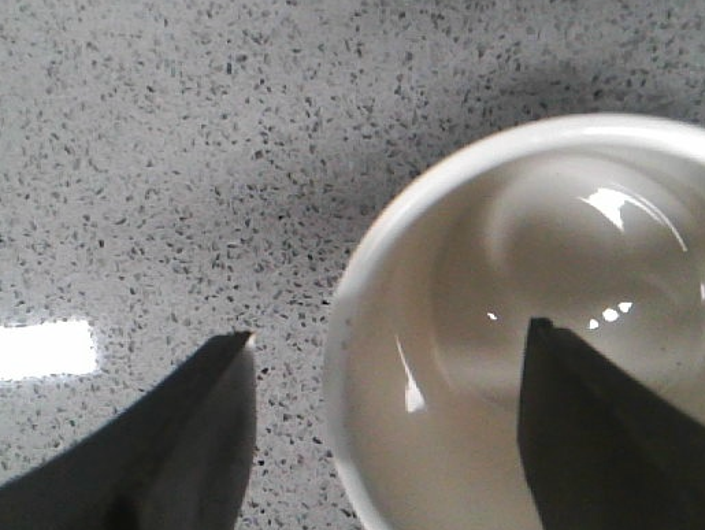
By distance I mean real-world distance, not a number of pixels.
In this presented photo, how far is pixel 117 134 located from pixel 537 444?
0.170 m

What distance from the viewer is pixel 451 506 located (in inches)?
5.72

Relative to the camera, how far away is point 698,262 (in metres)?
0.183

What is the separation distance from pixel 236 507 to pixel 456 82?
0.441 ft

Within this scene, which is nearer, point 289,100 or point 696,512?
point 696,512

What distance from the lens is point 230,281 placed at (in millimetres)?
222

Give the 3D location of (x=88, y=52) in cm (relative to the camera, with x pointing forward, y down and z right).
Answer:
(22.2, -7.0, -8.6)

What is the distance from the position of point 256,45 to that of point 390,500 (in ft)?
0.465

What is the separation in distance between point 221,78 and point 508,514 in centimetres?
15.0

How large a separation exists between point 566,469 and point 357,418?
41mm

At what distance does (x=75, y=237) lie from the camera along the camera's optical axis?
0.233 m

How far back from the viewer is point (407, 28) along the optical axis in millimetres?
196

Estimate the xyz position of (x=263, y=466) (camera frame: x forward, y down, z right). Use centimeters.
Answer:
(22.8, 6.6, -2.9)

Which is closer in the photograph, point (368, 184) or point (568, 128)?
point (568, 128)

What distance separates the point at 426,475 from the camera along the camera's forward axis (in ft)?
0.484

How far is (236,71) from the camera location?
8.30 inches

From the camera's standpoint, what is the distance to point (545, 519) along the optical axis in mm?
111

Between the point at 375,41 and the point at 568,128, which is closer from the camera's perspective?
the point at 568,128

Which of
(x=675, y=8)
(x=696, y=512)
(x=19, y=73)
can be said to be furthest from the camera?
(x=19, y=73)

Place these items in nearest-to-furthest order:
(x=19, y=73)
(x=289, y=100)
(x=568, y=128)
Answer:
(x=568, y=128) → (x=289, y=100) → (x=19, y=73)

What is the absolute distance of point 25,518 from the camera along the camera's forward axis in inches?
2.69

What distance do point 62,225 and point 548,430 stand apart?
18.3cm

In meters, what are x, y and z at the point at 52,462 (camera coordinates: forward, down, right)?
(0.079, 0.022, -0.034)
